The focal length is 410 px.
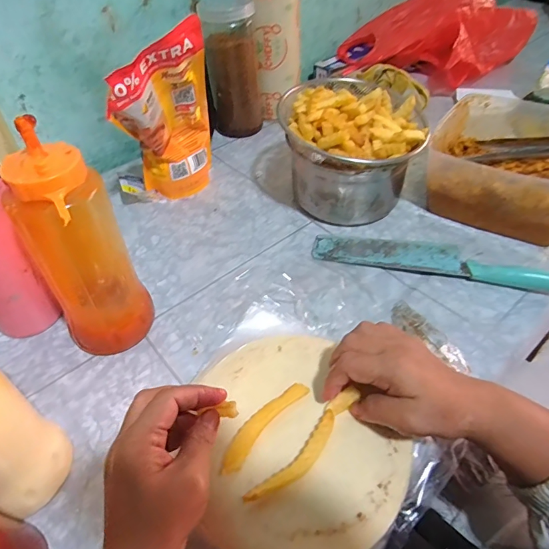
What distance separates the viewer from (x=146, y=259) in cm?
53.4

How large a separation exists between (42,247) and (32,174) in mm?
67

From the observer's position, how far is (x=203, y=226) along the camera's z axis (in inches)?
22.69

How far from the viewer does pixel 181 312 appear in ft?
1.55

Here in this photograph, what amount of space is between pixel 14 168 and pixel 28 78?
1.124 feet

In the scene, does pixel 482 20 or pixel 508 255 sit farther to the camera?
pixel 482 20

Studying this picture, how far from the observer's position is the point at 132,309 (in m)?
0.42

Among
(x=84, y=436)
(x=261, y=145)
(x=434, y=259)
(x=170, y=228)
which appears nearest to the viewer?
(x=84, y=436)

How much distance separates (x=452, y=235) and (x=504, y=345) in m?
0.17

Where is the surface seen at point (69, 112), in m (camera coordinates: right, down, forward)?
(-0.308, -0.244, 0.617)

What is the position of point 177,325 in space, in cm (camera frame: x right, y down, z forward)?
(-10.8, 5.7, 46.0)

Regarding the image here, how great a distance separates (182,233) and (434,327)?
1.118 ft

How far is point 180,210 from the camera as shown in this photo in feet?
1.99

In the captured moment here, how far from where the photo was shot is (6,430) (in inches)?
11.28

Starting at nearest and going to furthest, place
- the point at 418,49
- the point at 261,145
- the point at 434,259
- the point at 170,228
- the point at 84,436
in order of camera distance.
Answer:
the point at 84,436 → the point at 434,259 → the point at 170,228 → the point at 261,145 → the point at 418,49

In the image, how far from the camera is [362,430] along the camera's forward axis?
0.35m

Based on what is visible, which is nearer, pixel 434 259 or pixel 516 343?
pixel 516 343

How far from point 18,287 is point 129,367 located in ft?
0.44

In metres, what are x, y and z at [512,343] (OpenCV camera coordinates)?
(0.246, 0.072, 0.432)

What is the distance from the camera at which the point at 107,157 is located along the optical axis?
0.69 m

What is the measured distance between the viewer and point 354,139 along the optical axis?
495 millimetres

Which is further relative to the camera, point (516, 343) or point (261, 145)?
point (261, 145)

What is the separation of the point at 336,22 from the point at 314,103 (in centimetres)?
45.3
